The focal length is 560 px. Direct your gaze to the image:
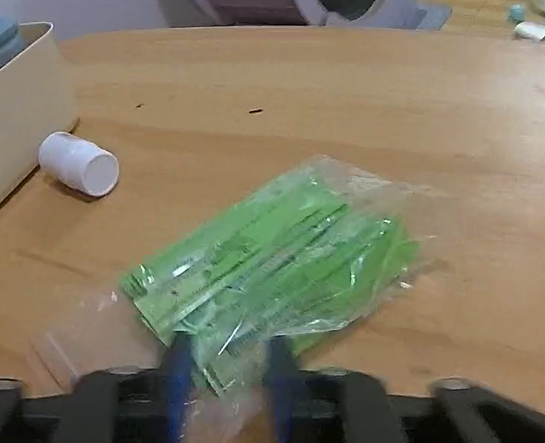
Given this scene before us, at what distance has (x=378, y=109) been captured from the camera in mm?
313

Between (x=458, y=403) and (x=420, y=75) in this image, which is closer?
(x=458, y=403)

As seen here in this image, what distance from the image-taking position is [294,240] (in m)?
0.224

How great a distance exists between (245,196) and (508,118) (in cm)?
15.2

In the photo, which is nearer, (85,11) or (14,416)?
(14,416)

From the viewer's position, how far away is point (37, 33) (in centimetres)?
33.4

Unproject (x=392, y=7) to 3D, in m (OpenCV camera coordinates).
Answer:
(0.350, -0.608, 1.489)

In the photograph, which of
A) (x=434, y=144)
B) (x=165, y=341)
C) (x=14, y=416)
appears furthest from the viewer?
(x=434, y=144)

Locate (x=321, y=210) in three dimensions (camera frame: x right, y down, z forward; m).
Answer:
(0.021, -0.005, 0.235)

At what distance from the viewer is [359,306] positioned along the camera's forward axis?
20.8 cm

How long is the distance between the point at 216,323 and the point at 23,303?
10.4 centimetres

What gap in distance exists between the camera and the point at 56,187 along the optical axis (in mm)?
310

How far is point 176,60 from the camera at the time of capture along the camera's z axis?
1.358 ft

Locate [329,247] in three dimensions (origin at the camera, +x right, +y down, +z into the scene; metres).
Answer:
(0.023, 0.010, 0.220)

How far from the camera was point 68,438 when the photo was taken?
0.079 metres

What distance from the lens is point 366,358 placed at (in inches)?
7.58

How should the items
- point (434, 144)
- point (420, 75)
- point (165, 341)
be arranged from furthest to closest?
point (420, 75) → point (434, 144) → point (165, 341)

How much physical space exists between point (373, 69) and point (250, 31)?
12.8 cm

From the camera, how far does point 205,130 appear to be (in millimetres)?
325

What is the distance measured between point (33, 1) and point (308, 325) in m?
1.021

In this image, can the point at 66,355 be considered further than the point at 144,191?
No

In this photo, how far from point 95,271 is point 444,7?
1687 millimetres

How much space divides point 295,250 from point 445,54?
8.19 inches
